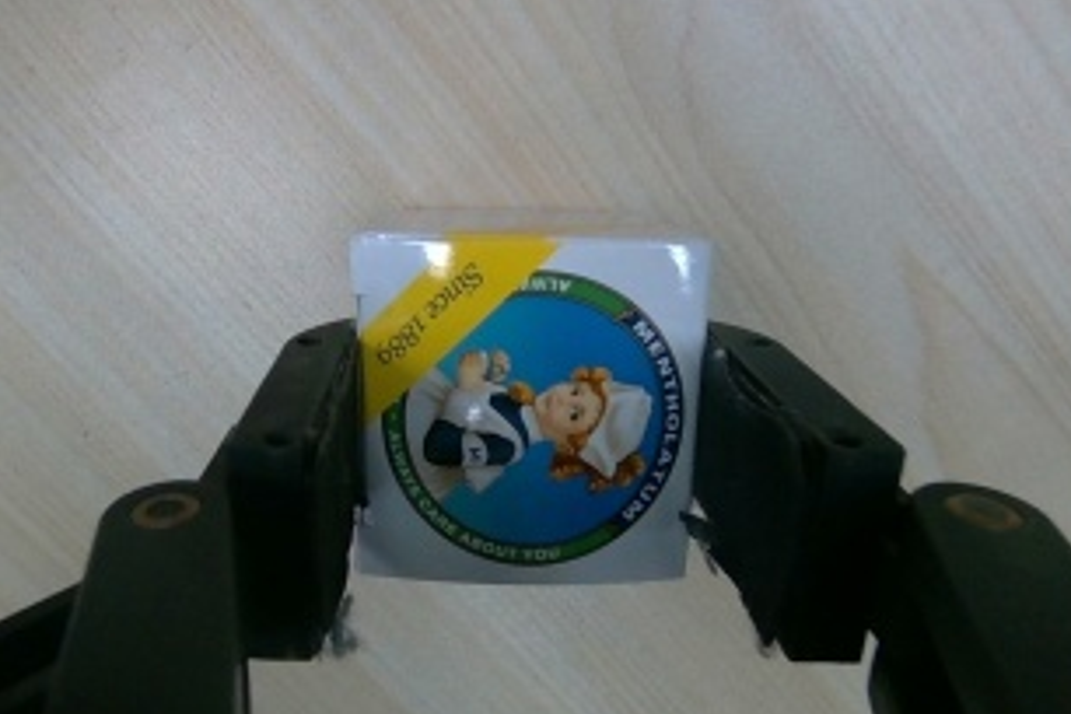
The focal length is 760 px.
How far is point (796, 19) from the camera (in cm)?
14.4
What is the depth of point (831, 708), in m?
0.177
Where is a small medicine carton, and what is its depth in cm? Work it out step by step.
Location: (533, 330)
Opposite edges: (530, 236), (530, 582)
Span in pixels = 582 - 236 = 346 px
True span ≈ 4.3 cm
Depth = focal length * true span / span in pixels = 760 * 4.3 / 346 = 9.4 cm
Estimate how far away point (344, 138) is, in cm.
15.0
